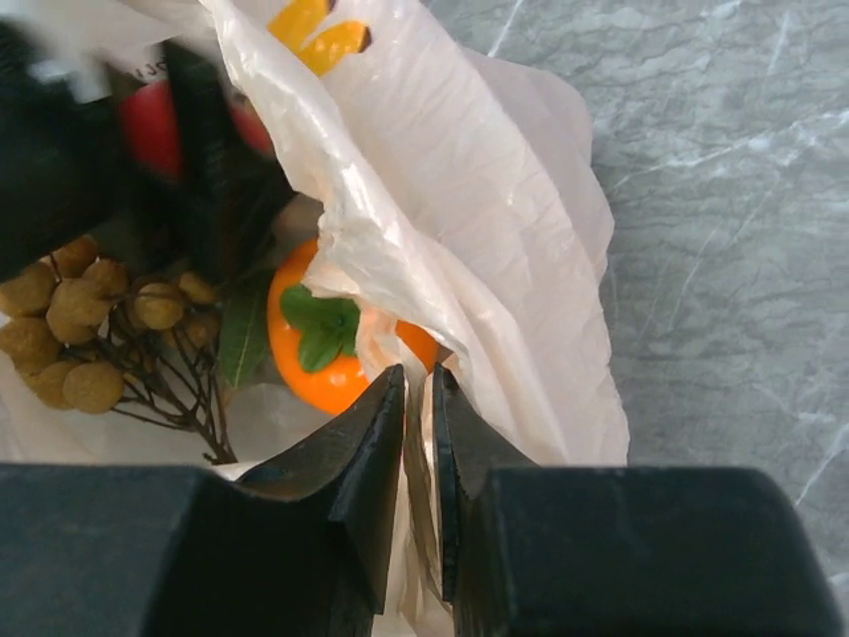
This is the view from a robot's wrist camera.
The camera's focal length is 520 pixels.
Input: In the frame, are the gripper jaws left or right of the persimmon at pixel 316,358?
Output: Right
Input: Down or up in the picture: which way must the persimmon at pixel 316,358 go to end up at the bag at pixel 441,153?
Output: Up
